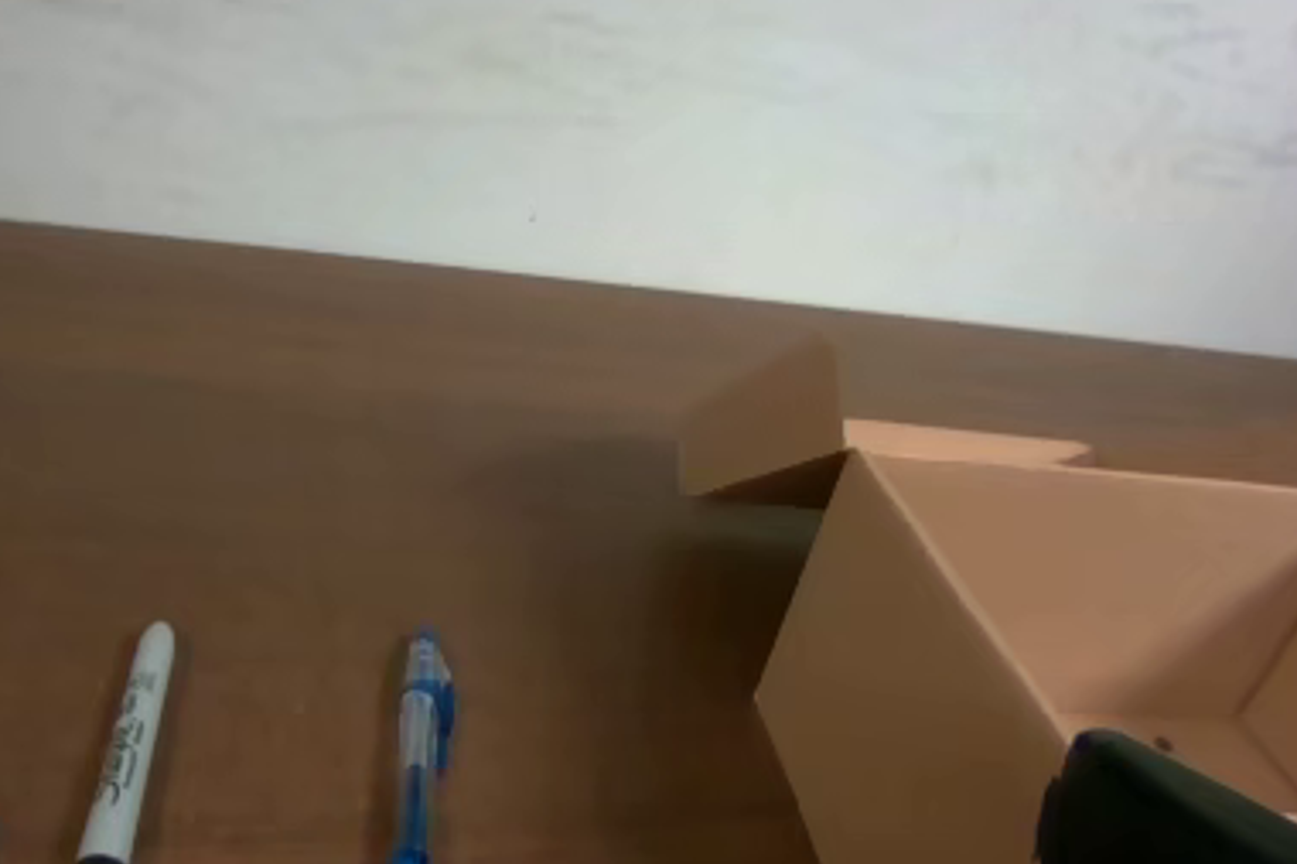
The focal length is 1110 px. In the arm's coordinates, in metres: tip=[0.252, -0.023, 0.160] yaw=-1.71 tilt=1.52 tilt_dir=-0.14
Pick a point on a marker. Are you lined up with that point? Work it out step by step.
Marker: pixel (117, 790)
Spot straight below the gripper: below the picture
Offset right in the picture ≈ -0.075 m
Offset up in the picture ≈ 0.131 m
Picture right, in the arm's axes = (cos(yaw), sin(yaw)) = (cos(-1.71), sin(-1.71)) = (-0.139, -0.990)
Picture up, in the arm's axes = (-sin(yaw), cos(yaw)) = (0.990, -0.139)
Move = offset right * picture right + offset up * picture up = -0.075 * (-0.139, -0.990) + 0.131 * (0.990, -0.139) = (0.140, 0.056) m
Goal = tip + move = (0.252, -0.023) + (0.140, 0.056) = (0.392, 0.033) m
Distance to move = sqrt(0.140^2 + 0.056^2) = 0.151 m
Lined up (within 0.02 m)? 0.151 >= 0.02, so no
